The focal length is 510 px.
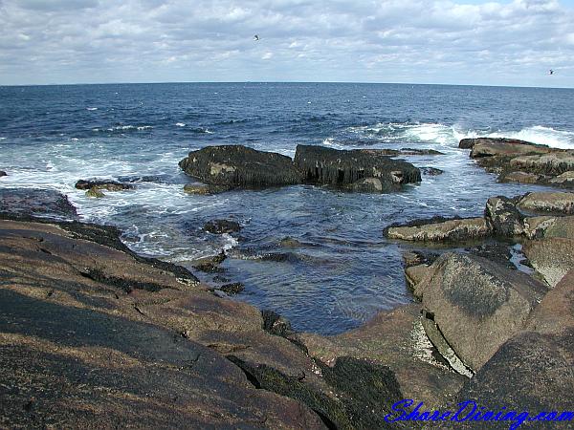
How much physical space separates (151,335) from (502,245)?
42.9ft

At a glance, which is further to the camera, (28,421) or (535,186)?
(535,186)

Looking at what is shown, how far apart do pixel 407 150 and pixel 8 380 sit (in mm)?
34736

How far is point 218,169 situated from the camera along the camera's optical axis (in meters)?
26.3

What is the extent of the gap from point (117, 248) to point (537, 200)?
52.6ft

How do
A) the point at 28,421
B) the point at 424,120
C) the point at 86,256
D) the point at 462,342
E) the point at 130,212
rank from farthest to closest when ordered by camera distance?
1. the point at 424,120
2. the point at 130,212
3. the point at 86,256
4. the point at 462,342
5. the point at 28,421

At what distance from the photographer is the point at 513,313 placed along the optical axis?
7.52 metres

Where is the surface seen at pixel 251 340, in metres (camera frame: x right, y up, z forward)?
(-0.50, -1.77, 7.19)

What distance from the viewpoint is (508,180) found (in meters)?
27.4

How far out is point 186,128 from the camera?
51.6 meters

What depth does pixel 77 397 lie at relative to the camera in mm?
4543

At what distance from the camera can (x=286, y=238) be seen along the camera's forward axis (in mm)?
16234

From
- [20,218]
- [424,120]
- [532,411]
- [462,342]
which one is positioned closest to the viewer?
[532,411]

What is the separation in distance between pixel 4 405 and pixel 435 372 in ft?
17.9

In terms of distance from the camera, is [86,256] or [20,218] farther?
[20,218]

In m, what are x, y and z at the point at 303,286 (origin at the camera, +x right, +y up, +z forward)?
(0.41, -1.75, 12.53)

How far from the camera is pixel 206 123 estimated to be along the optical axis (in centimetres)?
5759

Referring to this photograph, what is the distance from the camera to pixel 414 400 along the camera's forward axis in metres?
6.58

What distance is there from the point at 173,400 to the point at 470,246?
13297mm

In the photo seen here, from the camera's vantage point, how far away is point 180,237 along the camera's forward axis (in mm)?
16391

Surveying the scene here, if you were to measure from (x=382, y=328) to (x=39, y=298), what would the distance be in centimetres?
535

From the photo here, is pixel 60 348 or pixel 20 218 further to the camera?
pixel 20 218

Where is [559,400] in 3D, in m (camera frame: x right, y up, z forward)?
(2.70, -1.85, 5.08)
